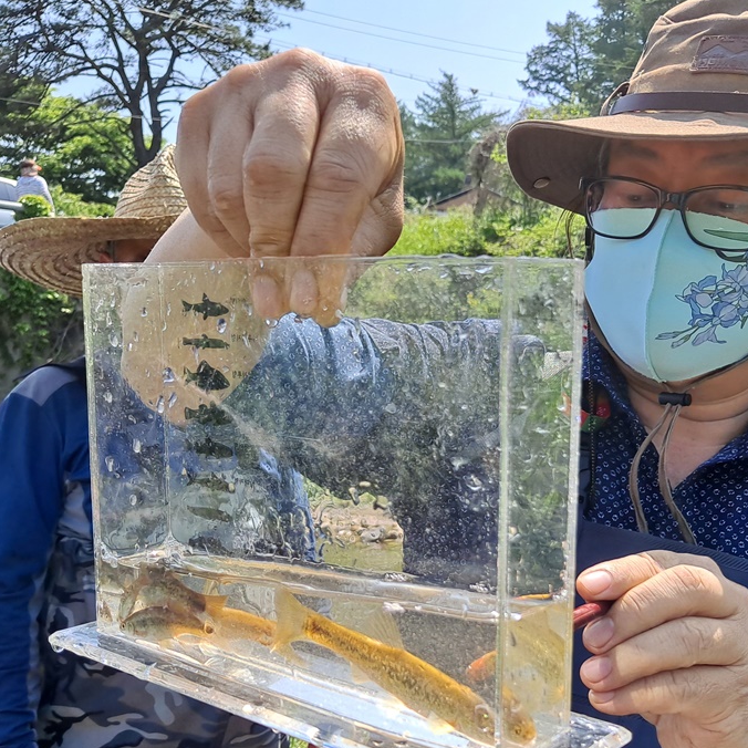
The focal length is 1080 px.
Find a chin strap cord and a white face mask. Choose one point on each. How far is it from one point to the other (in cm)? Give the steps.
Chin strap cord: at (662, 471), depth ≈ 64.0 cm
White face mask: at (694, 293), depth ≈ 63.1 cm
Gap in the image plane ≈ 10.6 cm
Depth gap = 64.0 - 63.1 = 0.9 cm
Total distance = √(gap in the image plane² + depth gap²) = √(10.6² + 0.9²) = 10.6 cm
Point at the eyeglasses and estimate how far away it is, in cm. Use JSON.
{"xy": [694, 205], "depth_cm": 63.8}
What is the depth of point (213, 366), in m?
0.567
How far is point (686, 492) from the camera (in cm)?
64.7
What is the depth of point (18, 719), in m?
0.913
